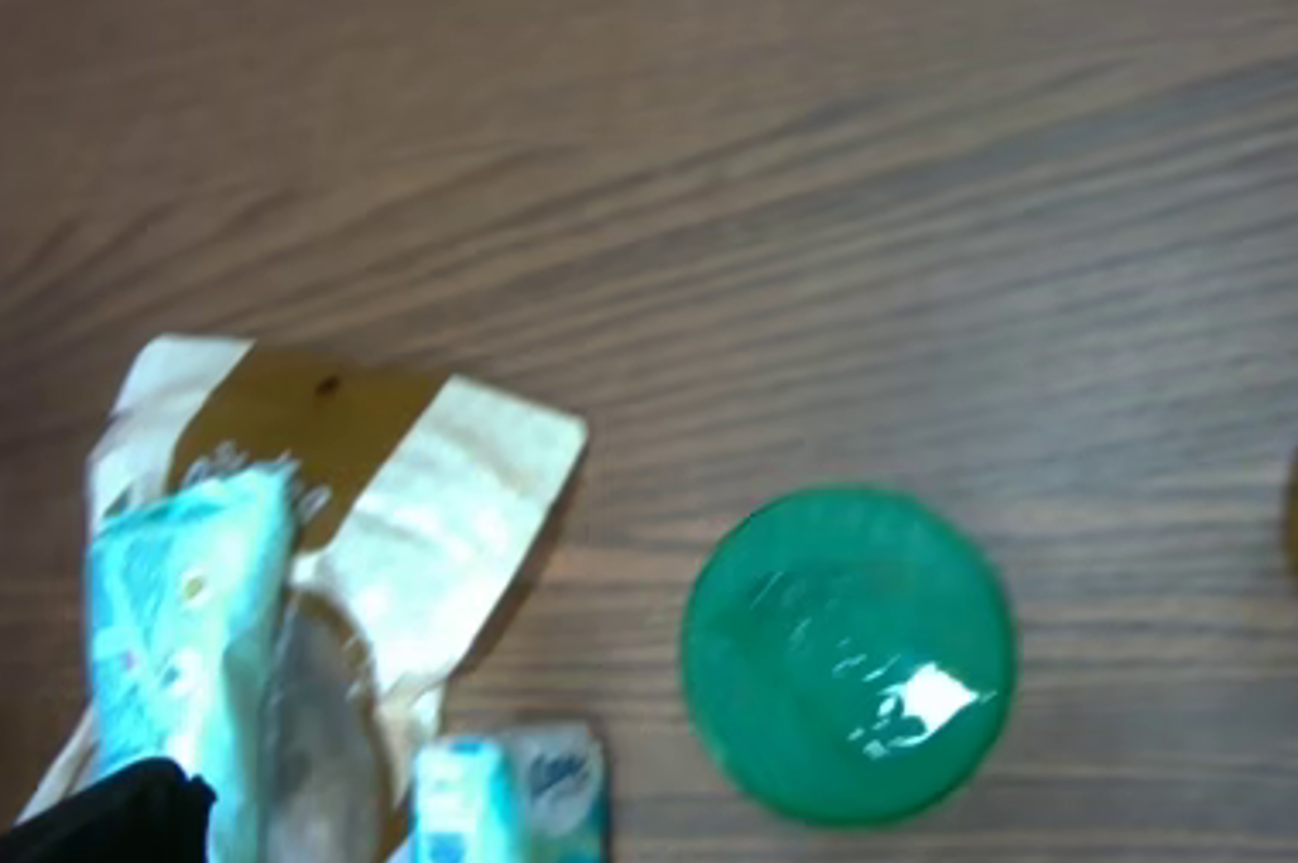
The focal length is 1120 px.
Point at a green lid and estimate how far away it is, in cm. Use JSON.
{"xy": [847, 621], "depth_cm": 21.1}
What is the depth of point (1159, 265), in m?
0.30
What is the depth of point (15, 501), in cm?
35.2
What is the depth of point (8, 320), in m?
0.37
